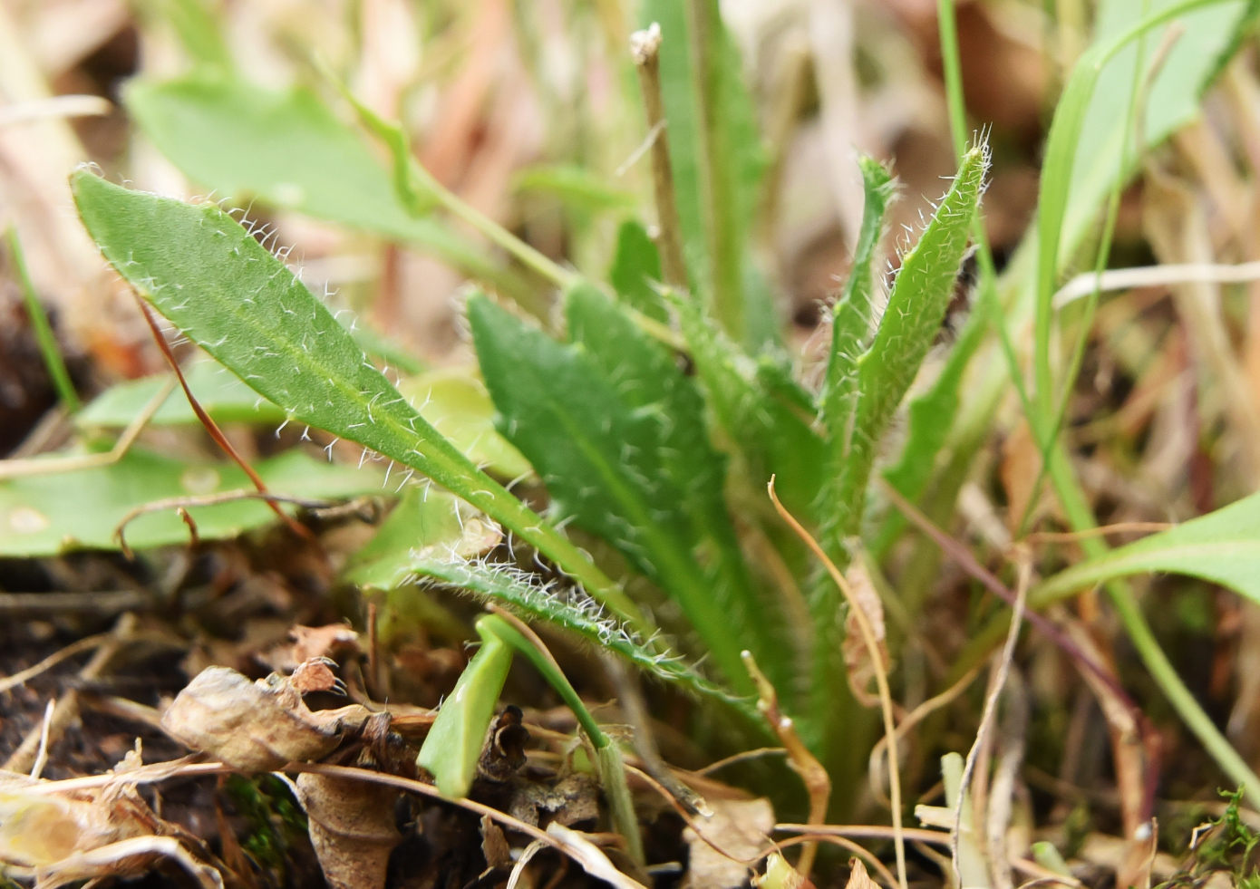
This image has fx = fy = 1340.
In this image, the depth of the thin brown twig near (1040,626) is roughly eleven centimetres.
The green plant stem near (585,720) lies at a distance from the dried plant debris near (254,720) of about two centimetres.
